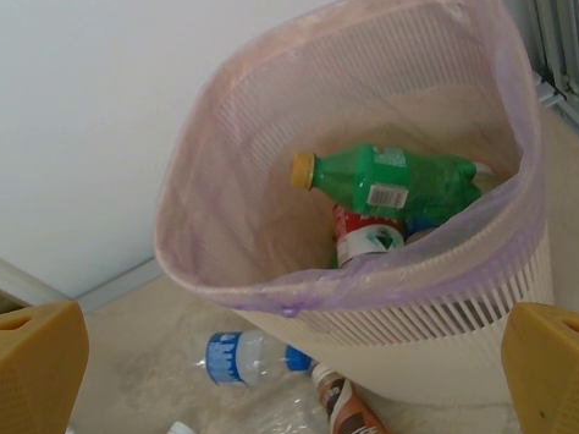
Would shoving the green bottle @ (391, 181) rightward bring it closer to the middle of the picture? no
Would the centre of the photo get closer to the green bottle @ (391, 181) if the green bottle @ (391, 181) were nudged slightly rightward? no
